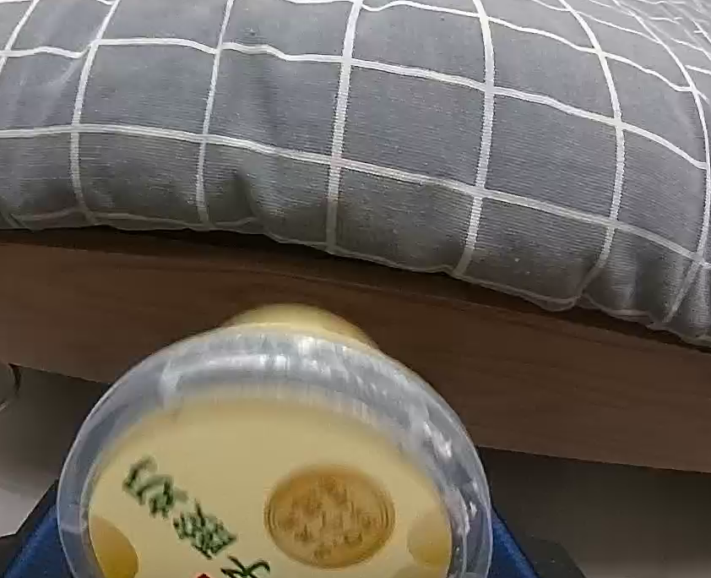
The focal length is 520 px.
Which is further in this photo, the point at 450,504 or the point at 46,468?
the point at 46,468

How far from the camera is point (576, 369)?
265 millimetres

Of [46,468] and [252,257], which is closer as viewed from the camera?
[252,257]

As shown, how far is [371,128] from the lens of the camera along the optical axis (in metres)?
0.167

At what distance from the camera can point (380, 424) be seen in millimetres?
77

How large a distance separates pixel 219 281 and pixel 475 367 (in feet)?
0.465

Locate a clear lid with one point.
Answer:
[273, 529]

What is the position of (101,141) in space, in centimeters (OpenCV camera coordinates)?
(-8.7, -5.5, 16.3)

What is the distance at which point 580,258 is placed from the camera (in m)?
0.174

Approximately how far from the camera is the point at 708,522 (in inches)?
23.16

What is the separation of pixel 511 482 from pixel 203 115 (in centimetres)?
58.8

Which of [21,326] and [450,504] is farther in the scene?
[21,326]

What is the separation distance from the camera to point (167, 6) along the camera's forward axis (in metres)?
0.175

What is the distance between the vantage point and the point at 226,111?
0.547ft

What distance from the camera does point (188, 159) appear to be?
0.168 m

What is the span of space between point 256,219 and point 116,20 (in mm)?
101

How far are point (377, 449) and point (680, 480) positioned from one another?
2.528 ft

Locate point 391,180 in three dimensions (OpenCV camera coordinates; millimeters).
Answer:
(12, -36, 170)
